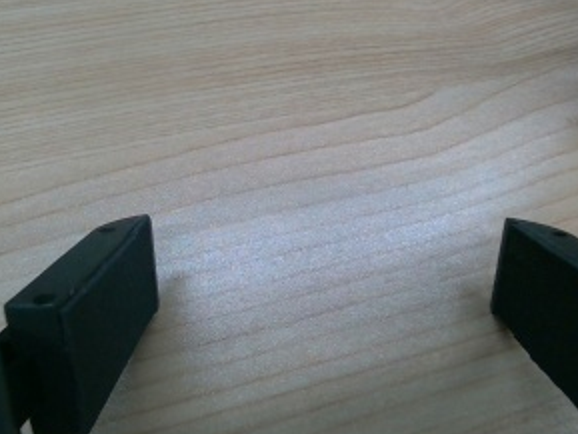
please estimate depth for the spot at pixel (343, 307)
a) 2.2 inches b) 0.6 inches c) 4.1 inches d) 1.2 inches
c
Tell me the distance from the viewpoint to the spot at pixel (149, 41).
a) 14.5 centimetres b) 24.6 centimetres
a
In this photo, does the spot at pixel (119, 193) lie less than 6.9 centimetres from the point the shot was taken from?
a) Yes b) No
b
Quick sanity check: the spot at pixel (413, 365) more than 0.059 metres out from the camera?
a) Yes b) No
a
